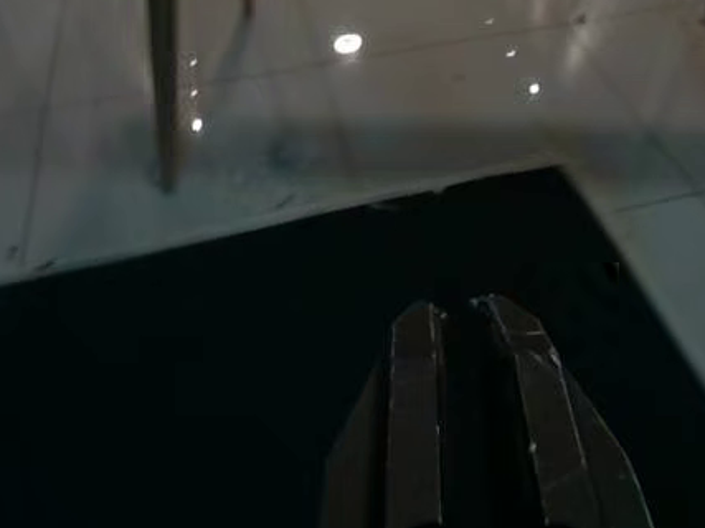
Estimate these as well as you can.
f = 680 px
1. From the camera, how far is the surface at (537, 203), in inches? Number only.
41.5
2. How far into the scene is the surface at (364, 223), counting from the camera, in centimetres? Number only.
105.3
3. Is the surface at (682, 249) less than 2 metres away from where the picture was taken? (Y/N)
Y
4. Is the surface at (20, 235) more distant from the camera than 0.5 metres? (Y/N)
Y
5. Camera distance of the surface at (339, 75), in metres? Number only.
1.301
